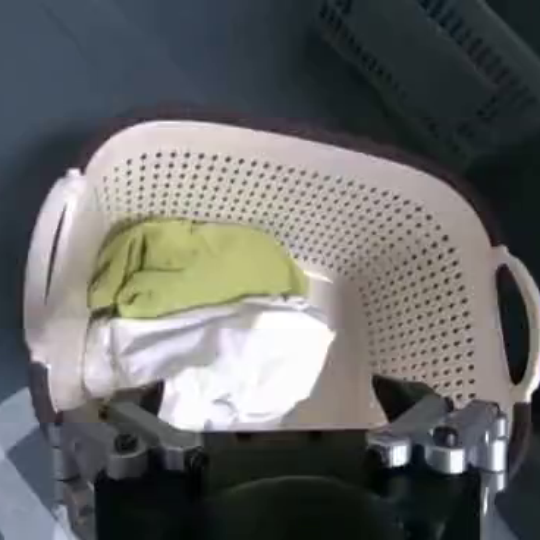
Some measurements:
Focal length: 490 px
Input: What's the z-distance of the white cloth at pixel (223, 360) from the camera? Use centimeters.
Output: It's 40.8 centimeters away.
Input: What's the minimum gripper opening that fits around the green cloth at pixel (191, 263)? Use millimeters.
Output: Roughly 87 millimeters.
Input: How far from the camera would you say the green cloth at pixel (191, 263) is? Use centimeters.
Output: Maybe 45.7 centimeters.
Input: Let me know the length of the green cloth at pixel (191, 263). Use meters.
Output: It's 0.208 meters long.
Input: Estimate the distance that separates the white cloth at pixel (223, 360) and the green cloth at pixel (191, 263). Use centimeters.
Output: Around 10.2 centimeters.
